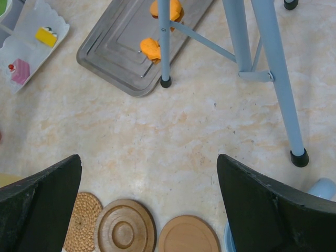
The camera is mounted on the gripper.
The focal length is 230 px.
distance from the surface at (286, 56) to the coasters @ (124, 231) is roughly 37.4 centimeters
distance from the surface at (163, 89) to the surface at (143, 50) is roughly 9.8 centimeters
distance from the surface at (256, 158) to the surface at (217, 124) is roughly 7.6 centimeters
distance from the surface at (219, 83) to the surface at (4, 15) is roughly 50.1 centimeters
Between the surface at (163, 89) and the surface at (256, 158), the lens is nearest to the surface at (256, 158).
